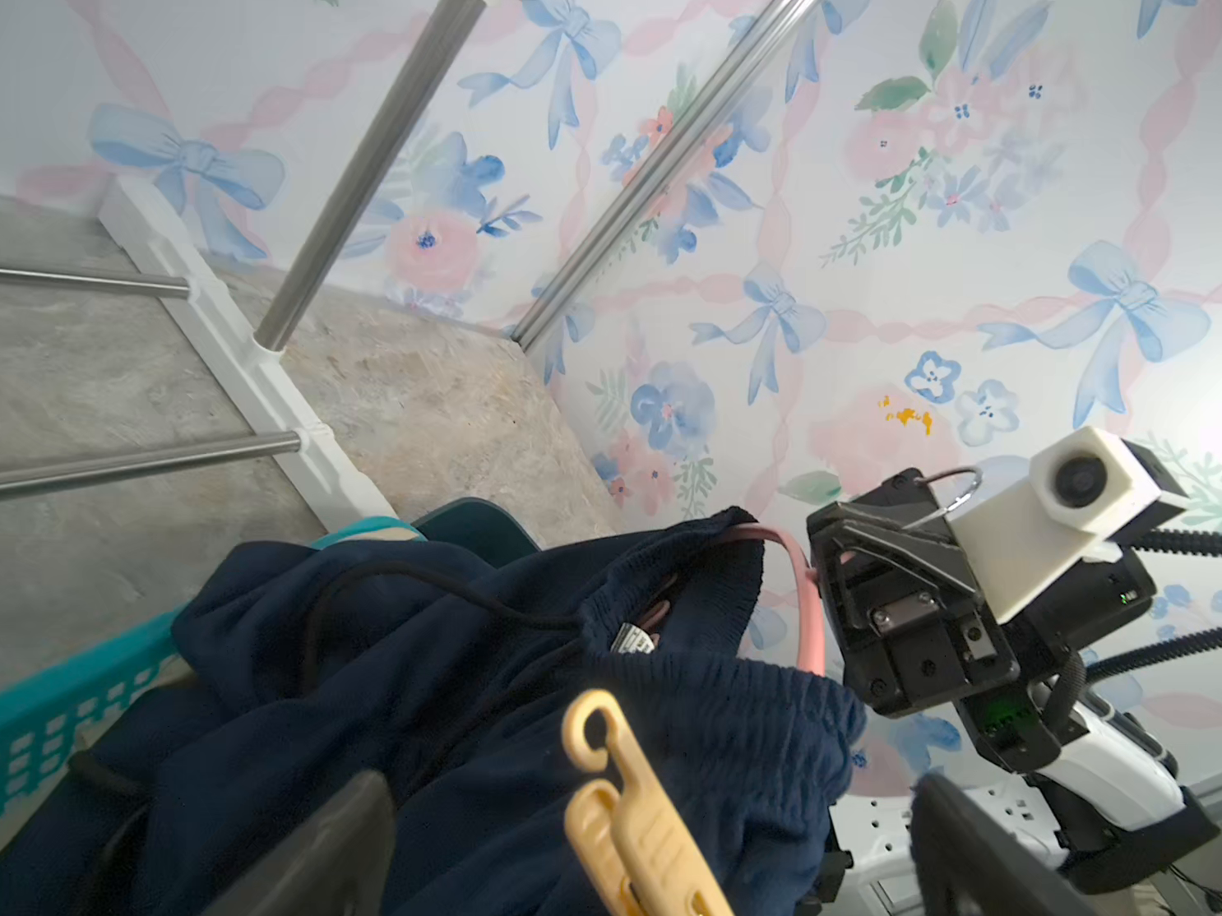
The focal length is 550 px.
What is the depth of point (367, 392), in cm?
60.9
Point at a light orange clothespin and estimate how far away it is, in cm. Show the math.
Position in the image: (632, 841)
Edge pixels: (588, 875), (683, 823)
Apparent span = sqrt((683 - 588)^2 + (875 - 823)^2) = 108 px
Real span: about 2.1 cm
Depth = focal length * real span / apparent span = 550 * 2.1 / 108 = 10.7 cm
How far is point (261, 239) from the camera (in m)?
0.607
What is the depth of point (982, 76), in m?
0.675
